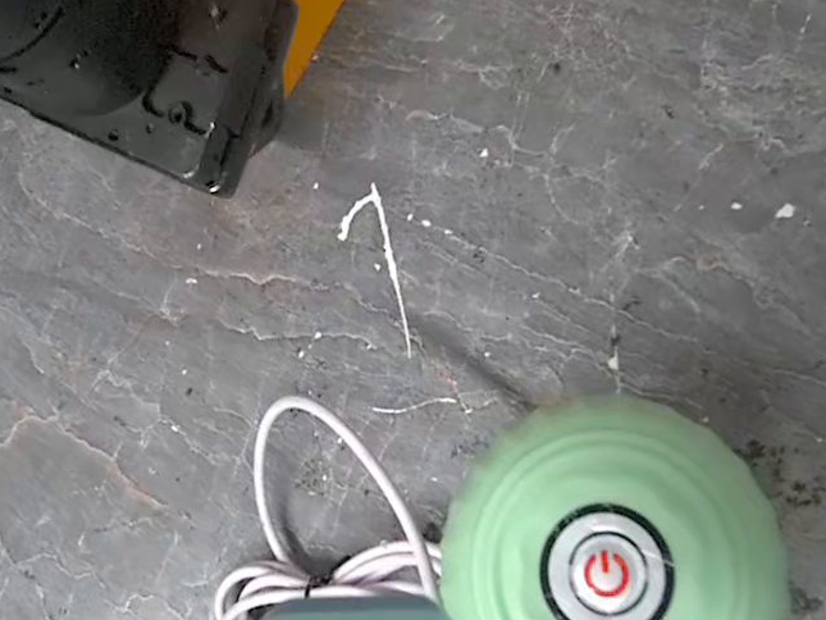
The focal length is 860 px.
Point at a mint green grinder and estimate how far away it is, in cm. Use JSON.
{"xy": [616, 591], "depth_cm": 19.3}
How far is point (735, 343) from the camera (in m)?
0.30
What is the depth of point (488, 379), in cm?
32.3
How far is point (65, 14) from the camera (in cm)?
21.2
